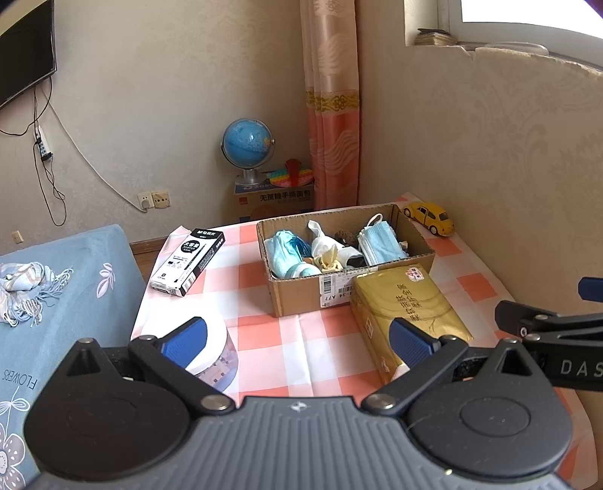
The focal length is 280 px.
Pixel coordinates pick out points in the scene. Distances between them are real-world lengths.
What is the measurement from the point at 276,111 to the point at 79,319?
1117 millimetres

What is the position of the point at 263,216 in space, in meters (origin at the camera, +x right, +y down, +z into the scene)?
(-0.153, -0.157, 1.185)

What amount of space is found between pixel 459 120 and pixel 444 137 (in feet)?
0.190

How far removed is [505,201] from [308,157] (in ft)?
3.510

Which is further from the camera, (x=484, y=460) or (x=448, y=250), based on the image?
(x=448, y=250)

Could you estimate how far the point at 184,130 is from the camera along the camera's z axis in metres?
1.120

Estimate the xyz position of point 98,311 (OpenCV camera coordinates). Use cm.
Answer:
(-56.6, 16.5, 63.6)

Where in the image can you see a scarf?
(26,288)

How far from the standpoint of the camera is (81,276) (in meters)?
0.594

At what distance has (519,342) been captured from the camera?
0.254ft

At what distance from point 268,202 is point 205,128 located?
0.464m

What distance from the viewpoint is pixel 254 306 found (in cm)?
38.5

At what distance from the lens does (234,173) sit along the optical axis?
1.294 meters

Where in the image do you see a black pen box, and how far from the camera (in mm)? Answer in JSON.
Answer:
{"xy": [188, 262], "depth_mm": 441}

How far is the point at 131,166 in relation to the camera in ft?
3.773

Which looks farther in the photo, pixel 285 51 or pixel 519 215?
pixel 285 51

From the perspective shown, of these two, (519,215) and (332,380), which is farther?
(519,215)

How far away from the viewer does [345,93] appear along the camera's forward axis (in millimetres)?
789

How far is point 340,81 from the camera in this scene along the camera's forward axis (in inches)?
29.98
